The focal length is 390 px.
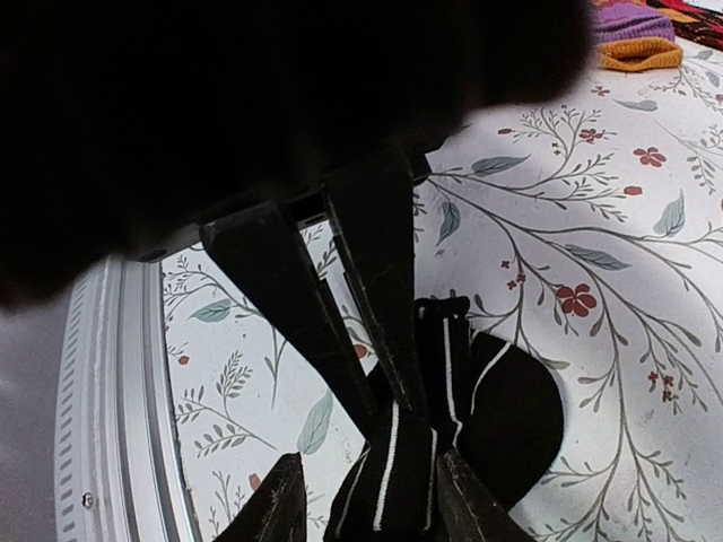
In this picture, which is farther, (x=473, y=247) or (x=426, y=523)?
(x=473, y=247)

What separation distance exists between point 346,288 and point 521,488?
11.4 cm

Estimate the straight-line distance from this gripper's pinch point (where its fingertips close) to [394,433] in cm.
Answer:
1.2

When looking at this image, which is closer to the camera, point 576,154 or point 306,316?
point 306,316

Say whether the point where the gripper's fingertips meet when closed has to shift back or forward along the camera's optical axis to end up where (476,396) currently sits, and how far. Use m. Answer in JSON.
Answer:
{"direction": "forward", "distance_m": 0.022}

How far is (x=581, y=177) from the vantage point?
0.532 feet

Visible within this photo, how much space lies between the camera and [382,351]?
9.3 centimetres

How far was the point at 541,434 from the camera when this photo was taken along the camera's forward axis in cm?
10.4

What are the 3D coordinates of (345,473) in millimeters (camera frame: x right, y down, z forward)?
(-7, 75, 127)

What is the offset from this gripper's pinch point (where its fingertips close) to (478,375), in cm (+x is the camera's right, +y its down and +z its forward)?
(3.6, -1.7, 2.6)

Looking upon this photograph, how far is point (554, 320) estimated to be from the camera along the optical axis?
131mm

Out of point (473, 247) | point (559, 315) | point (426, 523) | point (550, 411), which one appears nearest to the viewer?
point (426, 523)

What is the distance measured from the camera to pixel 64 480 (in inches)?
6.71

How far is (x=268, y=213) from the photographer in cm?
7.9

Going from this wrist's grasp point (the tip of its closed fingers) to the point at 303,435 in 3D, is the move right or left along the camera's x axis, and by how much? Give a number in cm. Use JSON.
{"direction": "left", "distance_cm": 2.5}

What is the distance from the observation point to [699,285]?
4.33 inches

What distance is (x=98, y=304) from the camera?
269 mm

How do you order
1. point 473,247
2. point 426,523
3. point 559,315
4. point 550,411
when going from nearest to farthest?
point 426,523 < point 550,411 < point 559,315 < point 473,247

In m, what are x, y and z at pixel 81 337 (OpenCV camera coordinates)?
(-0.229, 0.056, 0.252)

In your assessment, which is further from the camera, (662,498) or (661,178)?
(661,178)

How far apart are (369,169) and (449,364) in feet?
0.221

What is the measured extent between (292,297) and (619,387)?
0.110 meters

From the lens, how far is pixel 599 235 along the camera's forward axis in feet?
0.465

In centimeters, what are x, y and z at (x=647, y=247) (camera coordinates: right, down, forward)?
(11.7, -0.8, 12.9)

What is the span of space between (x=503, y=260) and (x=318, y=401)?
0.096 meters

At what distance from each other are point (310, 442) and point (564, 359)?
3.95 inches

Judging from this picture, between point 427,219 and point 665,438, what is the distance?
0.461 feet
